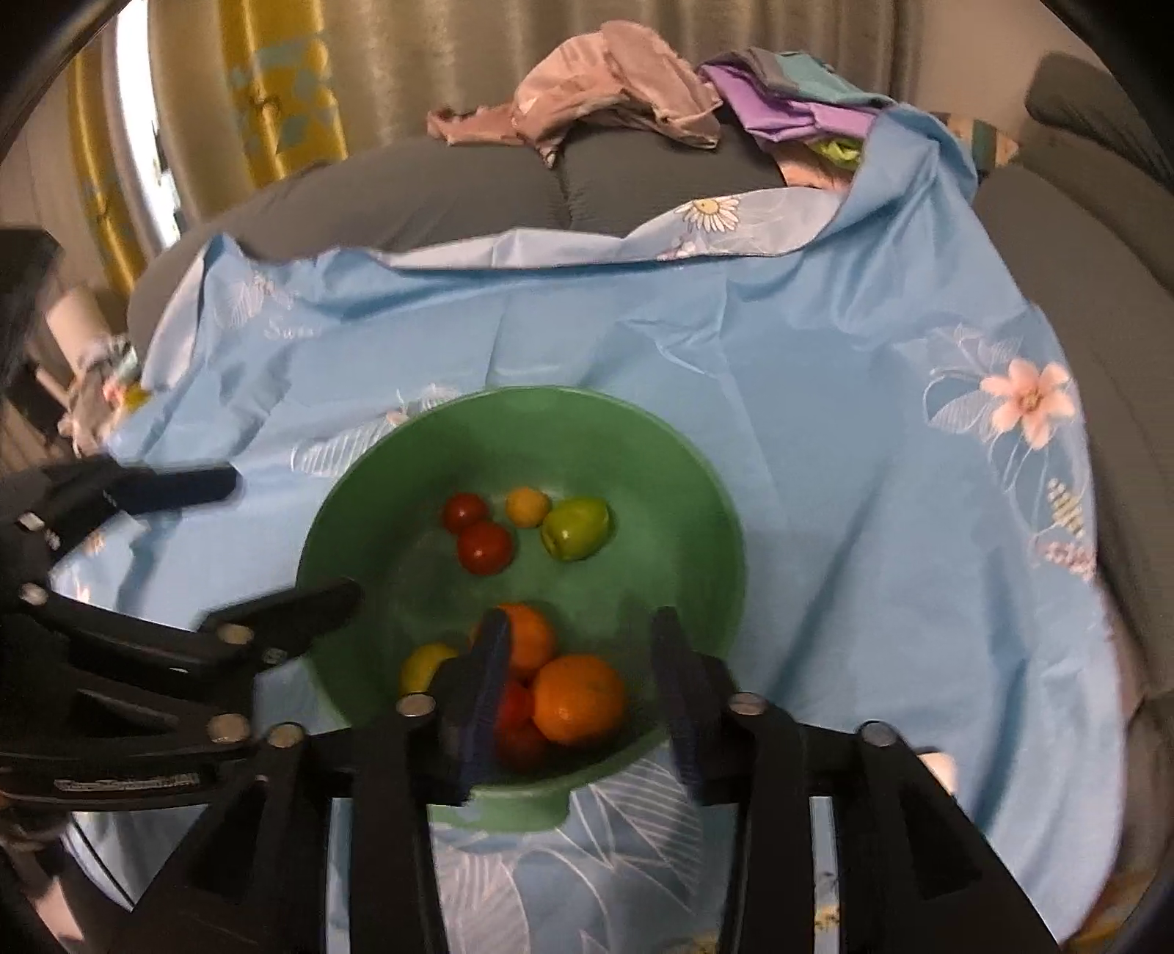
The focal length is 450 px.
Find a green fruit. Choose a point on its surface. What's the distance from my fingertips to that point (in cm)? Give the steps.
Where the fingertips would meet: at (588, 628), depth ≈ 12.9 cm
Green fruit: at (578, 527), depth ≈ 24.7 cm
Ahead = object depth - fingertip depth = 24.7 - 12.9 = 11.8 cm
Right of the fingertips ≈ -0.5 cm
Down from the fingertips ≈ -2.4 cm
Straight-line distance = √(ahead² + right² + down²) = √(11.8² + (-0.5)² + (-2.4)²) = 12.1 cm
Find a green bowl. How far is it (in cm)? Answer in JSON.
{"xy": [683, 470], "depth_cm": 21.9}
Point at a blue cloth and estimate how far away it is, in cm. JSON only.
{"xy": [844, 412], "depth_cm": 34.3}
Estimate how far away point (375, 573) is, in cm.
23.8
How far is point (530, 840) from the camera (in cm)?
17.0
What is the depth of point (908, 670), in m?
0.211
